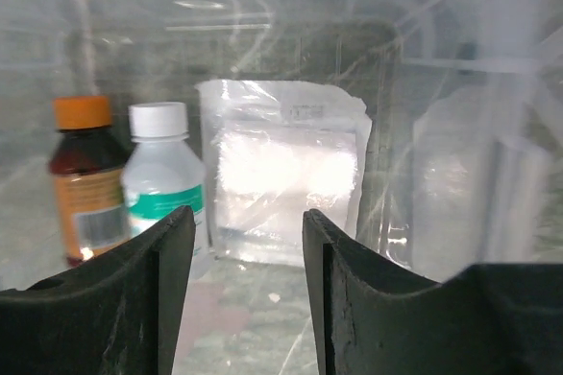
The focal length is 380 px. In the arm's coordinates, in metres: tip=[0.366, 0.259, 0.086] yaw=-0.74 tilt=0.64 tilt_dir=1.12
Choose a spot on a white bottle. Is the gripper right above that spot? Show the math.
White bottle: at (162, 179)
Where the gripper would land: (281, 169)
Gap right in the picture ≈ -0.057 m
Gap up in the picture ≈ -0.001 m
Picture right, in the arm's axes = (cos(yaw), sin(yaw)) = (cos(-0.74), sin(-0.74)) = (0.738, -0.674)
Picture up, in the arm's axes = (-sin(yaw), cos(yaw)) = (0.674, 0.738)
Move = gap right × picture right + gap up × picture up = -0.057 × (0.738, -0.674) + (-0.001) × (0.674, 0.738) = (-0.043, 0.038) m
Goal = tip + move = (0.366, 0.259) + (-0.043, 0.038) = (0.323, 0.297) m
Distance to move = √((-0.043)² + 0.038²) = 0.057 m
Lined up (within 0.02 m)? 0.057 ≥ 0.02, so no
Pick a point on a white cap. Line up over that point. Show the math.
White cap: at (160, 119)
Where the gripper would land: (281, 169)
Gap right in the picture ≈ -0.060 m
Gap up in the picture ≈ 0.029 m
Picture right, in the arm's axes = (cos(yaw), sin(yaw)) = (cos(-0.74), sin(-0.74)) = (0.738, -0.674)
Picture up, in the arm's axes = (-sin(yaw), cos(yaw)) = (0.674, 0.738)
Move = gap right × picture right + gap up × picture up = -0.060 × (0.738, -0.674) + 0.029 × (0.674, 0.738) = (-0.025, 0.062) m
Goal = tip + move = (0.366, 0.259) + (-0.025, 0.062) = (0.341, 0.321) m
Distance to move = √((-0.025)² + 0.062²) = 0.067 m
Lined up to begin with (within 0.02 m)? 0.067 ≥ 0.02, so no
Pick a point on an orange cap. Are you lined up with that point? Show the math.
Orange cap: at (77, 112)
Where the gripper would land: (281, 169)
Gap right in the picture ≈ -0.107 m
Gap up in the picture ≈ 0.031 m
Picture right, in the arm's axes = (cos(yaw), sin(yaw)) = (cos(-0.74), sin(-0.74)) = (0.738, -0.674)
Picture up, in the arm's axes = (-sin(yaw), cos(yaw)) = (0.674, 0.738)
Move = gap right × picture right + gap up × picture up = -0.107 × (0.738, -0.674) + 0.031 × (0.674, 0.738) = (-0.058, 0.095) m
Goal = tip + move = (0.366, 0.259) + (-0.058, 0.095) = (0.308, 0.354) m
Distance to move = √((-0.058)² + 0.095²) = 0.111 m
Lined up (within 0.02 m)? 0.111 ≥ 0.02, so no
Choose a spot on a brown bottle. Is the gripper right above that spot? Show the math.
Brown bottle: at (85, 165)
Where the gripper would land: (281, 169)
Gap right in the picture ≈ -0.102 m
Gap up in the picture ≈ 0.004 m
Picture right, in the arm's axes = (cos(yaw), sin(yaw)) = (cos(-0.74), sin(-0.74)) = (0.738, -0.674)
Picture up, in the arm's axes = (-sin(yaw), cos(yaw)) = (0.674, 0.738)
Move = gap right × picture right + gap up × picture up = -0.102 × (0.738, -0.674) + 0.004 × (0.674, 0.738) = (-0.073, 0.072) m
Goal = tip + move = (0.366, 0.259) + (-0.073, 0.072) = (0.293, 0.331) m
Distance to move = √((-0.073)² + 0.072²) = 0.103 m
Lined up (within 0.02 m)? 0.103 ≥ 0.02, so no
